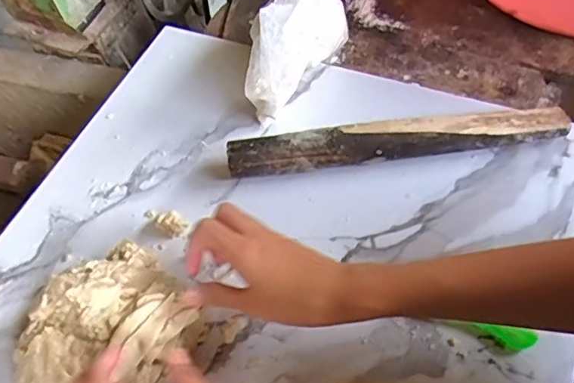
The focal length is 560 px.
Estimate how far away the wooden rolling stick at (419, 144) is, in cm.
51.3
